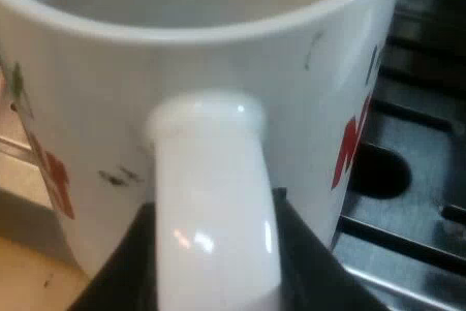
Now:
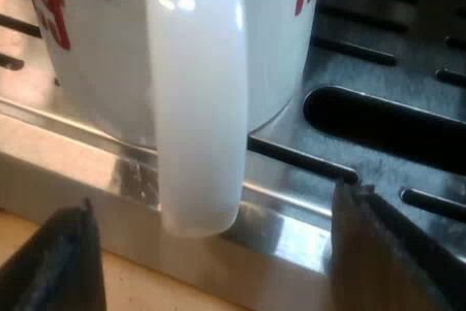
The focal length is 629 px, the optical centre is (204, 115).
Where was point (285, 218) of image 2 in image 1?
hidden
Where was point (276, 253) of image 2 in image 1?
hidden
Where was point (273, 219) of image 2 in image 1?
hidden
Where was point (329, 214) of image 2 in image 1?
hidden
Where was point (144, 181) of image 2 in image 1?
hidden
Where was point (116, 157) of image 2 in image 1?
hidden
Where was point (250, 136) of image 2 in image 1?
hidden
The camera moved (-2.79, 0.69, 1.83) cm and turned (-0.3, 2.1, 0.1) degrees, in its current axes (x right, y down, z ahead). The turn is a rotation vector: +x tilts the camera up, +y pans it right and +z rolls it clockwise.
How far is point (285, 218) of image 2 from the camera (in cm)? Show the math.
Match in image 1: hidden, so can't triangulate
Estimated depth ≈ 16.9 cm
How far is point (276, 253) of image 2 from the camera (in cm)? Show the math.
Match in image 1: hidden, so can't triangulate
Estimated depth ≈ 16.4 cm
